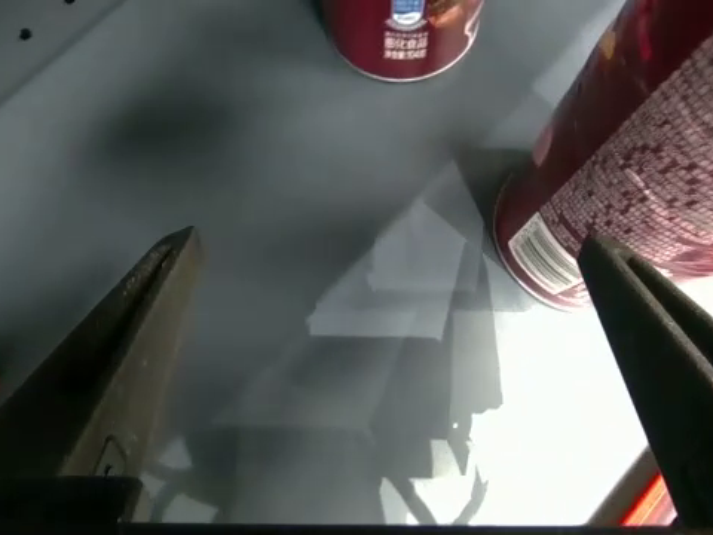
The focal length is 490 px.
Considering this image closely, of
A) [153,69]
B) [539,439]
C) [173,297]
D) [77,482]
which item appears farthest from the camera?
[153,69]

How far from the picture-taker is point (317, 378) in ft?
0.590

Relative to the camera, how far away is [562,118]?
0.411 feet

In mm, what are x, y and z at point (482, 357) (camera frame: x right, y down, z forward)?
(47, 33, 179)

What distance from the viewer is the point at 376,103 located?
205 millimetres

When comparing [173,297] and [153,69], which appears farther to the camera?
[153,69]

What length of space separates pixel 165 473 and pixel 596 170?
0.556 feet

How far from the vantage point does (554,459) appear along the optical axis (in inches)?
6.71

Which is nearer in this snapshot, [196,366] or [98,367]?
[98,367]

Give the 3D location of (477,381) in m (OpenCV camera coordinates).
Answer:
(0.045, 0.042, 0.177)

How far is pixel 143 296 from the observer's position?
99 millimetres

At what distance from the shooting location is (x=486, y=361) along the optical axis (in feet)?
0.588

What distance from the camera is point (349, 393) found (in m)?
0.178

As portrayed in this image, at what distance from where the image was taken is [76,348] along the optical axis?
0.083m

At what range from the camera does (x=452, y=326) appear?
18.2 cm

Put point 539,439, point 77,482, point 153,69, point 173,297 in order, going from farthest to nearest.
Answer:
1. point 153,69
2. point 539,439
3. point 173,297
4. point 77,482

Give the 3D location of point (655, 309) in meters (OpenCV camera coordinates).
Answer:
(0.059, 0.008, 0.094)

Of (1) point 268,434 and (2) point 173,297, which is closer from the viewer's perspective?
(2) point 173,297

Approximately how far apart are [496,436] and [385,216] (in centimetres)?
9.2

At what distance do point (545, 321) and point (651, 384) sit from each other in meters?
0.088

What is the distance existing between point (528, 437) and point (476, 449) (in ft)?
0.063

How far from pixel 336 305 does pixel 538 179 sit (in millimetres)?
85

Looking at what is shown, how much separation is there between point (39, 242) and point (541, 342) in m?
0.202
